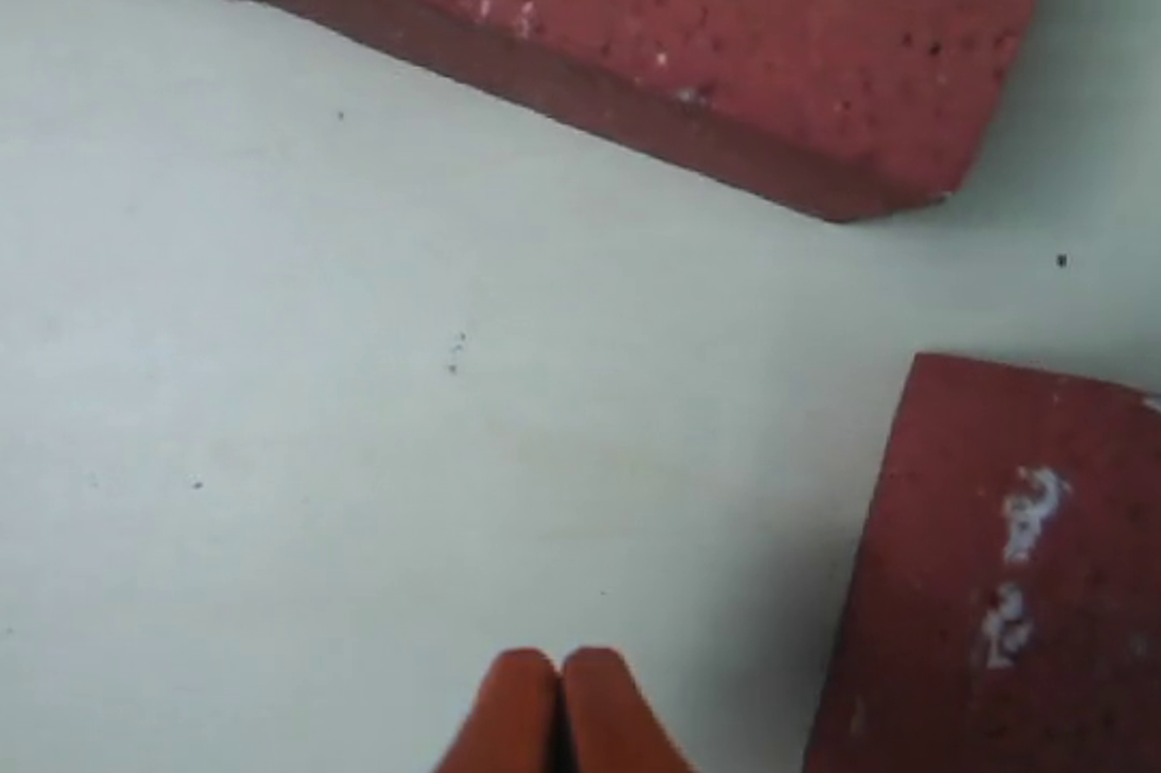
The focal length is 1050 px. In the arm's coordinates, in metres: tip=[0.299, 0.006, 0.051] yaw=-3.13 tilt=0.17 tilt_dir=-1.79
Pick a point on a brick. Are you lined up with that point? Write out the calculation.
Brick: at (838, 101)
Going straight down, the gripper lands at: (542, 566)
Offset right in the image ≈ 0.032 m
Offset up in the image ≈ 0.071 m
Image right, in the arm's axes = (cos(yaw), sin(yaw)) = (cos(-3.13), sin(-3.13)) = (-1.000, -0.012)
Image up, in the arm's axes = (-sin(yaw), cos(yaw)) = (0.012, -1.000)
Move = offset right × image right + offset up × image up = 0.032 × (-1.000, -0.012) + 0.071 × (0.012, -1.000) = (-0.031, -0.071) m
New position = tip + move = (0.299, 0.006) + (-0.031, -0.071) = (0.268, -0.065) m
Distance to move = √((-0.031)² + (-0.071)²) = 0.077 m
Lined up (within 0.02 m)? 0.077 ≥ 0.02, so no
